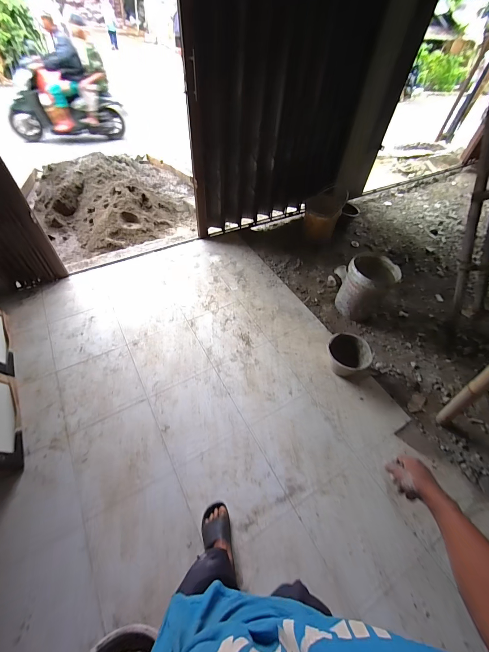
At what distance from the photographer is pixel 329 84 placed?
178.9 centimetres

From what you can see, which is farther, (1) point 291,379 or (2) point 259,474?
(1) point 291,379

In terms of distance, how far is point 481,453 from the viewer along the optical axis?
4.667 feet

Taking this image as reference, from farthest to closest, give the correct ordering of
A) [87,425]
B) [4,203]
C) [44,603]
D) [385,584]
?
[4,203]
[87,425]
[385,584]
[44,603]

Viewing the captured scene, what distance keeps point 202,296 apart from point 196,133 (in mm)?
1004

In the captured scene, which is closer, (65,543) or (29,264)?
(65,543)

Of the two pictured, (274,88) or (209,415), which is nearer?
(209,415)

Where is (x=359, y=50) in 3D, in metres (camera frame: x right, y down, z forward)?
(0.707, -1.703, 1.665)

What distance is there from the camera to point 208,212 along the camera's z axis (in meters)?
2.11

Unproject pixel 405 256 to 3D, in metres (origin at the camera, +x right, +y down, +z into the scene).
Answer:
(1.288, -0.555, 2.157)

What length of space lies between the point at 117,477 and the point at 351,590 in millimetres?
1043

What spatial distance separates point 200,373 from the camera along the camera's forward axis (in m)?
1.55

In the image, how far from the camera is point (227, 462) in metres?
1.27

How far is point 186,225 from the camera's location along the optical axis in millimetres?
2723

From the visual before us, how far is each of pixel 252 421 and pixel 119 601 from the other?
0.82 meters

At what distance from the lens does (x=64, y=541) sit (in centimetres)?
105.3

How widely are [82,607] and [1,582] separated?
302 mm

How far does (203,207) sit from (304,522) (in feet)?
6.72

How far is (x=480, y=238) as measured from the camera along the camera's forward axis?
2011mm

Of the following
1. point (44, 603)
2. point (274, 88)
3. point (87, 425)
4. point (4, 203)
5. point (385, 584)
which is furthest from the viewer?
point (274, 88)

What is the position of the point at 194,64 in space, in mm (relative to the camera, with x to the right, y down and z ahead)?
(-263, -1366, 1411)

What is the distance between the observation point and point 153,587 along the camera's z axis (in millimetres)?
1002

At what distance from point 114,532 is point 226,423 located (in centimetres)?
62.2
